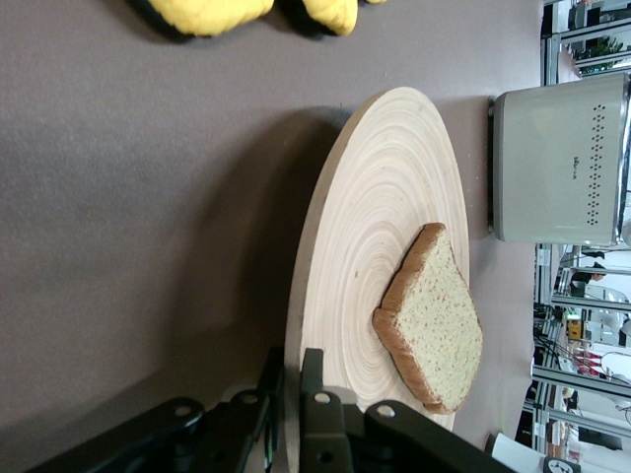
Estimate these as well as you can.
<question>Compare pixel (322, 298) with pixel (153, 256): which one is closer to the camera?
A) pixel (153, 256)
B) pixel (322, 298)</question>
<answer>A) pixel (153, 256)</answer>
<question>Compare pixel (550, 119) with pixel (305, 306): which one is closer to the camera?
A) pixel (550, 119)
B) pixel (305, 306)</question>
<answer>B) pixel (305, 306)</answer>
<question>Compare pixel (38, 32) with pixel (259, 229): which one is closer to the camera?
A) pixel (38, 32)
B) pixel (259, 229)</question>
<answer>A) pixel (38, 32)</answer>
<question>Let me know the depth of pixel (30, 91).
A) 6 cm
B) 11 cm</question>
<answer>B) 11 cm</answer>
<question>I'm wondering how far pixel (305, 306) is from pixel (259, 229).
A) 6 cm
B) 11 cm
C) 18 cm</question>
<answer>A) 6 cm</answer>
